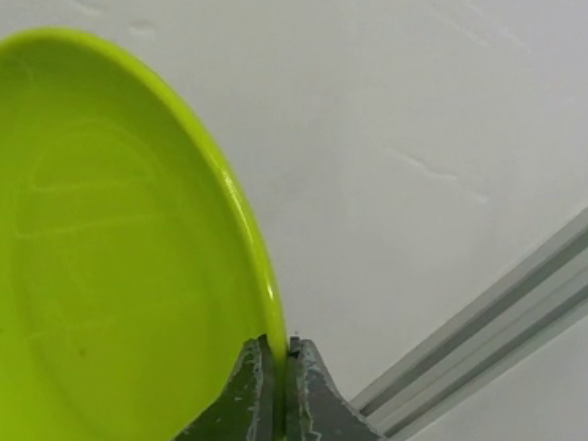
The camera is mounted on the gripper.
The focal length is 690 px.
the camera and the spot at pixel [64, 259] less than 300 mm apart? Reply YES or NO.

YES

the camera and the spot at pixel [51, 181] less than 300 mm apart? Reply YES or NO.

YES

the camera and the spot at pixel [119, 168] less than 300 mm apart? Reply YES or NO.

YES

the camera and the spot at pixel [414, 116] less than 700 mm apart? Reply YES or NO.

YES

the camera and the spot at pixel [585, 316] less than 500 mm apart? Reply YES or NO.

YES

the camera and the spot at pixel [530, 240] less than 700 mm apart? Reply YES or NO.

YES

